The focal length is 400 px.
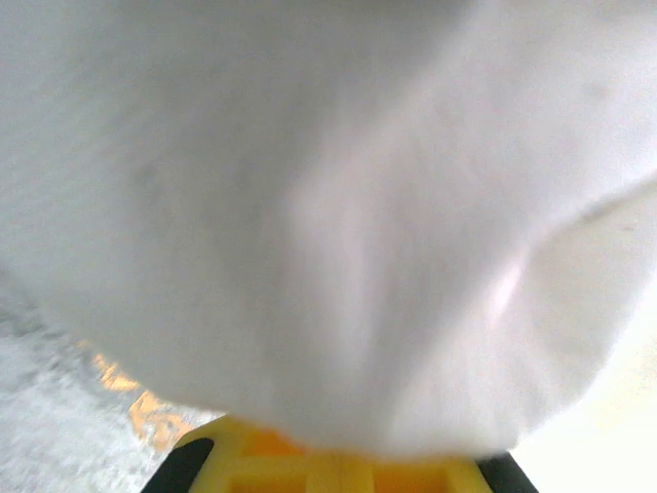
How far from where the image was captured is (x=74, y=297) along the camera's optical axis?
2.68 inches

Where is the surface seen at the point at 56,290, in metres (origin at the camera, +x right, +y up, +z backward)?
(-0.046, -0.007, -0.066)

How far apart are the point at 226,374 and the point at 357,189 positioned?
47 millimetres

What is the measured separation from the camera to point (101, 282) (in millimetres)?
69

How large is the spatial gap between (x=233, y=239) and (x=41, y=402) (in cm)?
4.8

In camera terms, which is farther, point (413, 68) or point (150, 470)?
point (150, 470)

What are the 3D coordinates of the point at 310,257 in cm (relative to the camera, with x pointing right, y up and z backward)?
(-0.5, -0.2, -8.1)

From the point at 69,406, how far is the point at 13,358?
0.64 inches

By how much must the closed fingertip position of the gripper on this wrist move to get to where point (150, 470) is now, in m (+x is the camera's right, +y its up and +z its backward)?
(-0.047, -0.021, -0.007)

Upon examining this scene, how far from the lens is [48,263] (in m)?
0.065

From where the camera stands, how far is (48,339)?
6.9 centimetres

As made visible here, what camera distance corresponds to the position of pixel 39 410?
7.6cm

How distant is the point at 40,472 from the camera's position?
0.280 ft

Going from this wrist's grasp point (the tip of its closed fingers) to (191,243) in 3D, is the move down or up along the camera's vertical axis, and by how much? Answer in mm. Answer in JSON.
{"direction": "up", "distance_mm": 36}

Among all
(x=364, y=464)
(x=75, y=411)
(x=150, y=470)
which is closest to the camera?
(x=364, y=464)

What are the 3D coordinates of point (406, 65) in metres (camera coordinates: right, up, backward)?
(0.013, 0.034, -0.075)

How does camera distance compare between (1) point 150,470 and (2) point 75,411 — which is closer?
(2) point 75,411

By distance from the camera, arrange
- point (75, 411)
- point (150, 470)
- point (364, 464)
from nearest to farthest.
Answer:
point (364, 464) → point (75, 411) → point (150, 470)

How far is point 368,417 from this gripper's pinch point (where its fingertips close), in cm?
2.2

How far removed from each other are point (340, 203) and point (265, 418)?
43mm

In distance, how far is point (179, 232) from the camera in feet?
0.234

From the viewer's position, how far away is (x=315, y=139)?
7.3 centimetres

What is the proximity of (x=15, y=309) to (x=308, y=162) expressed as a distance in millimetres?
54

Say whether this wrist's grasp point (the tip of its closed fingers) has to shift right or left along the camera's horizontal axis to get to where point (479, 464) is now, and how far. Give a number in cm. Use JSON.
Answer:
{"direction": "right", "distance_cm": 1.9}

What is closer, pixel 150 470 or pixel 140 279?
pixel 140 279

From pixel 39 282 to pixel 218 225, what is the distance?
0.030 m

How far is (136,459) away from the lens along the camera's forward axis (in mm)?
95
